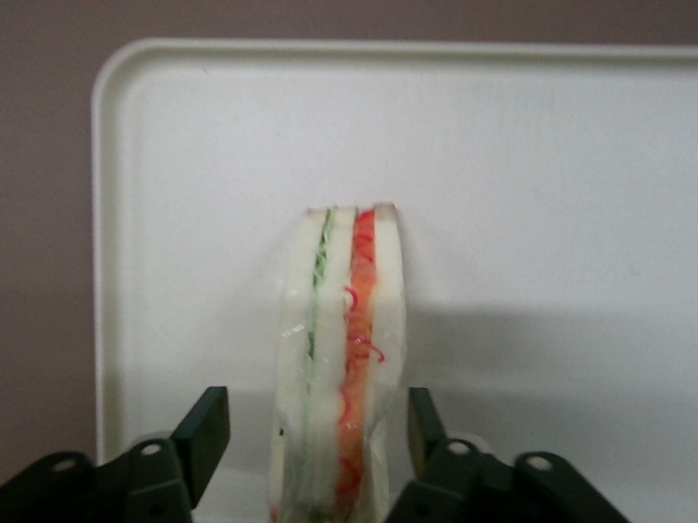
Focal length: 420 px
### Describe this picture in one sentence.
A wrapped sandwich with green and orange-red fillings sits on a whitish tray, with two black gripper fingers reaching in from the bottom.

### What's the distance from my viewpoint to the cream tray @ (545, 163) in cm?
21.5

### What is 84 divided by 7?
84 divided by 7 is 12.

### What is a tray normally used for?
Holding or carrying items

